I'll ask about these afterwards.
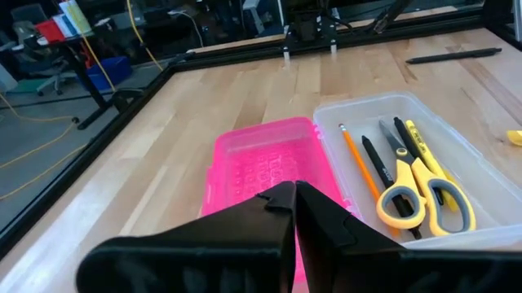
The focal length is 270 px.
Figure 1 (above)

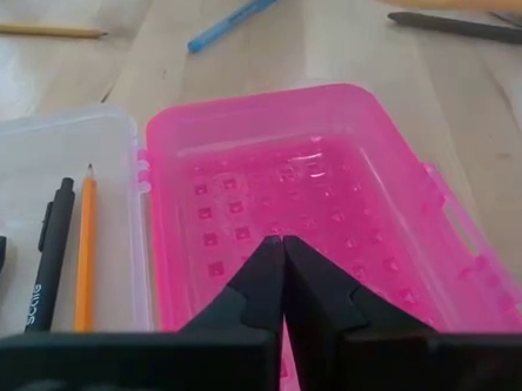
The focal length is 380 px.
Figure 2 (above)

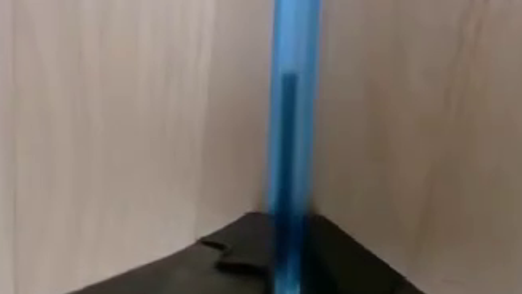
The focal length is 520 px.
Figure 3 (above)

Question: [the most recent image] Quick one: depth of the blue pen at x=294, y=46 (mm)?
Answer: 95 millimetres

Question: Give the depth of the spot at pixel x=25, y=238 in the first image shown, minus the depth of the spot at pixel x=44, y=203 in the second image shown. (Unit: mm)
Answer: 129 millimetres

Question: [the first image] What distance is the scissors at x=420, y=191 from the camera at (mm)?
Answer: 251 millimetres

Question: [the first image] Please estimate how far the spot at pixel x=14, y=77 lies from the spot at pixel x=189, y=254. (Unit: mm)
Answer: 5213 millimetres

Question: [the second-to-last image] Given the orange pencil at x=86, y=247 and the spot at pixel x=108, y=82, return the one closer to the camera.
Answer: the orange pencil at x=86, y=247

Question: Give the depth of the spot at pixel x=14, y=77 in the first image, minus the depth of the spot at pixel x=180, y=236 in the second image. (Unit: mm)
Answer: 3532 millimetres

